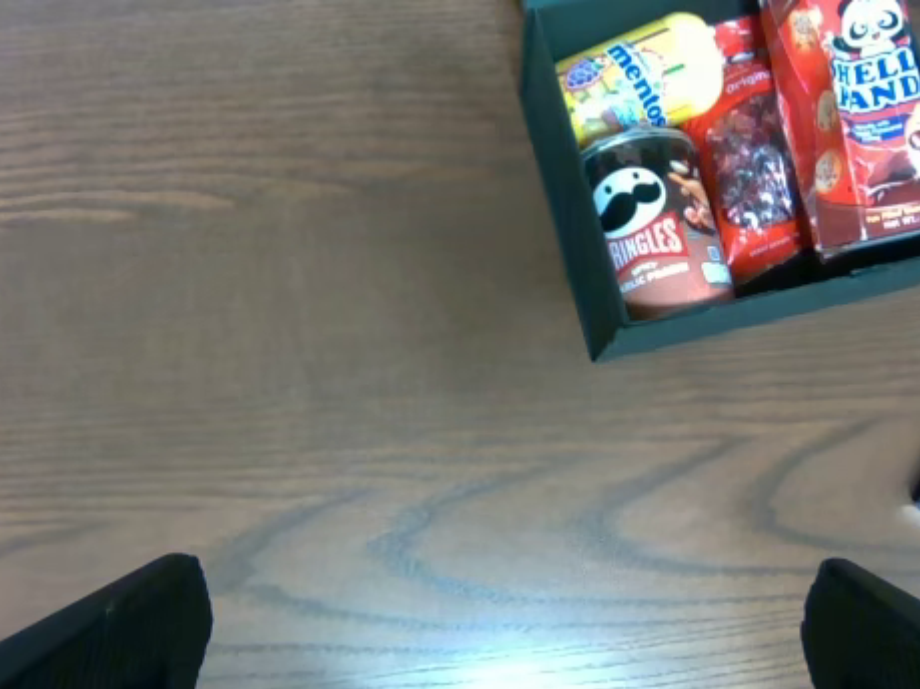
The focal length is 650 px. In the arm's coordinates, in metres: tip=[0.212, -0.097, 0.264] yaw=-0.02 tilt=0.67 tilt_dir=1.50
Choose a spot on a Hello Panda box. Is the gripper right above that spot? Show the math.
Hello Panda box: pixel (892, 191)
Where the gripper would land: (478, 526)
Offset right in the picture ≈ 0.201 m
Offset up in the picture ≈ 0.163 m
Picture right, in the arm's axes = (cos(yaw), sin(yaw)) = (cos(-0.02), sin(-0.02)) = (1.000, -0.020)
Picture up, in the arm's axes = (-sin(yaw), cos(yaw)) = (0.020, 1.000)
Move = offset right × picture right + offset up × picture up = 0.201 × (1.000, -0.020) + 0.163 × (0.020, 1.000) = (0.204, 0.159) m
New position = tip + move = (0.212, -0.097) + (0.204, 0.159) = (0.416, 0.062) m
Distance to move = √(0.204² + 0.159²) = 0.259 m
Lined up (within 0.02 m)? 0.259 ≥ 0.02, so no
